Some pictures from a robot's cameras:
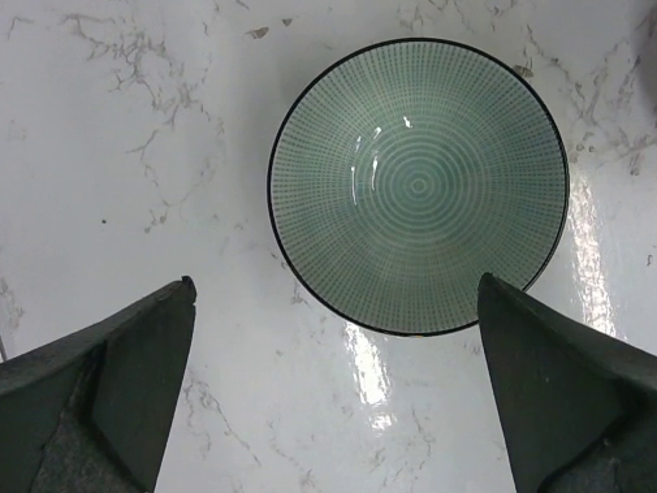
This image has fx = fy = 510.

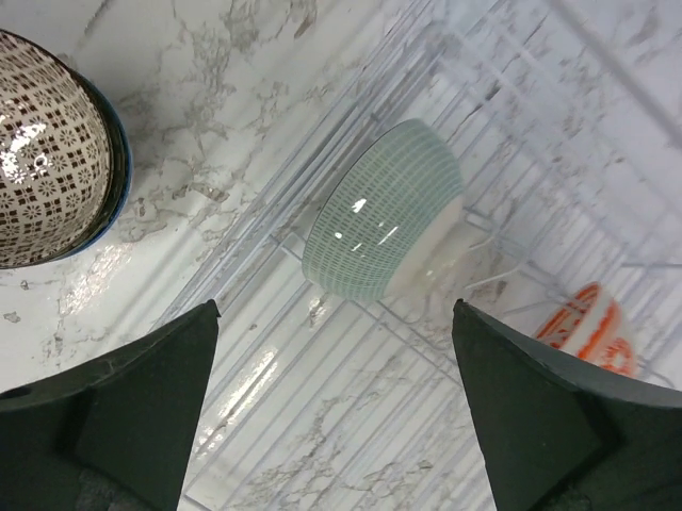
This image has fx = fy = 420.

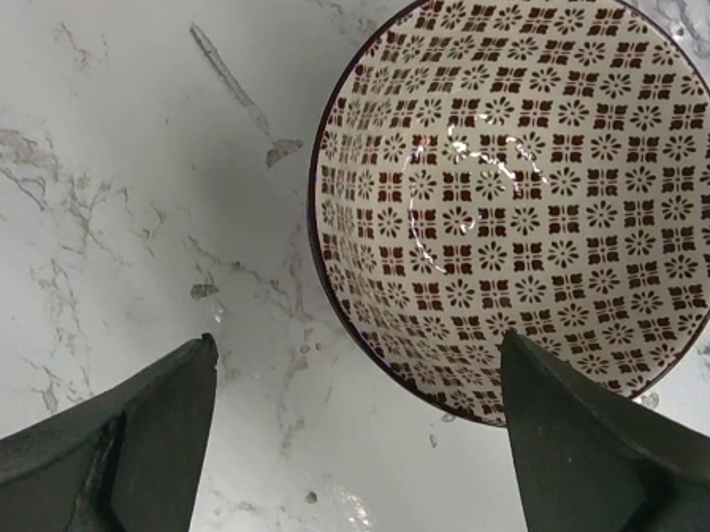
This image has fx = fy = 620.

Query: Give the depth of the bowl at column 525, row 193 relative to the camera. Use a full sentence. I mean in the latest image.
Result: The bowl at column 525, row 193 lies at roughly 209 millimeters from the camera.
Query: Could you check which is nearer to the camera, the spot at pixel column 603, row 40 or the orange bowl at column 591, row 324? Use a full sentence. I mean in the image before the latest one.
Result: The nearer to the camera, of the spot at pixel column 603, row 40 and the orange bowl at column 591, row 324, is the orange bowl at column 591, row 324.
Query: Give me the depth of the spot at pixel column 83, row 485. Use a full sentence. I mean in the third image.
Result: From where the picture was taken, the spot at pixel column 83, row 485 is about 80 millimeters away.
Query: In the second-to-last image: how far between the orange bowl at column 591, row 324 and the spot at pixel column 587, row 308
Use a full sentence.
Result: The orange bowl at column 591, row 324 and the spot at pixel column 587, row 308 sit about 10 millimeters from each other.
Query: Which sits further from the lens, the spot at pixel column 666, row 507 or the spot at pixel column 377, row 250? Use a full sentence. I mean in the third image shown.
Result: Comparing the spot at pixel column 666, row 507 and the spot at pixel column 377, row 250, the more distant object is the spot at pixel column 377, row 250.
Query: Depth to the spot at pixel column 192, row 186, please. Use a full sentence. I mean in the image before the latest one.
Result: Measured from the camera, the spot at pixel column 192, row 186 is 300 millimeters away.
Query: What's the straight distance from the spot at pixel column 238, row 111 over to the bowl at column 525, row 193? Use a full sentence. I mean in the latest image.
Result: Measured point to point, the spot at pixel column 238, row 111 and the bowl at column 525, row 193 are 111 millimeters apart.
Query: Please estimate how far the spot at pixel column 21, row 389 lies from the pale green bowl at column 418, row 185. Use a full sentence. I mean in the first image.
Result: The straight-line distance between the spot at pixel column 21, row 389 and the pale green bowl at column 418, row 185 is 188 millimeters.
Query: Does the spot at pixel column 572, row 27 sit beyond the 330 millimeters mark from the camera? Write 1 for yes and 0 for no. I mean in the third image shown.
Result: 0
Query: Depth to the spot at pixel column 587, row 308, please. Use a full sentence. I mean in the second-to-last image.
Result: From the lens, the spot at pixel column 587, row 308 is about 226 millimeters away.
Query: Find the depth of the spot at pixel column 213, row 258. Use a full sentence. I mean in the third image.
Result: Looking through the camera, the spot at pixel column 213, row 258 is about 240 millimeters away.
